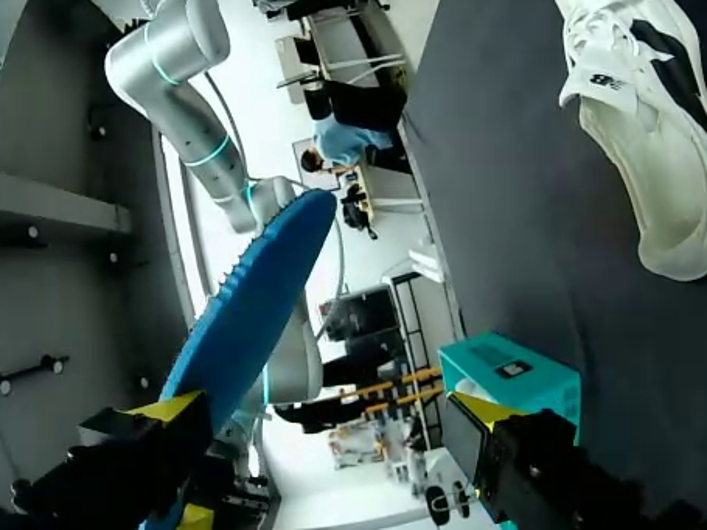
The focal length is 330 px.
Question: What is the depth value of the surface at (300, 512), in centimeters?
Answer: 295.4

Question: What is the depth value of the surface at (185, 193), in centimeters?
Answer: 314.8

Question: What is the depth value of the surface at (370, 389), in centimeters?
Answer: 252.2

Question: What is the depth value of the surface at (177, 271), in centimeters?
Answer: 286.3

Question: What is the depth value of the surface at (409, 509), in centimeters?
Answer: 263.5

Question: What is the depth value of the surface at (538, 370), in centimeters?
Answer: 45.2

